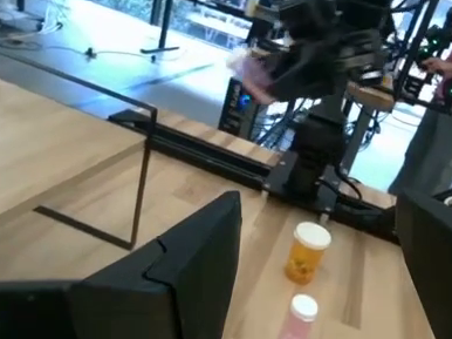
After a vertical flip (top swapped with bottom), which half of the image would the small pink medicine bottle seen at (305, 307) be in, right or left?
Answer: right
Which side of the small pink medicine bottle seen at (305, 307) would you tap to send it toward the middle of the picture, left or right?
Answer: right
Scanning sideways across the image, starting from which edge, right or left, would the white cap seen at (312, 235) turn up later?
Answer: left
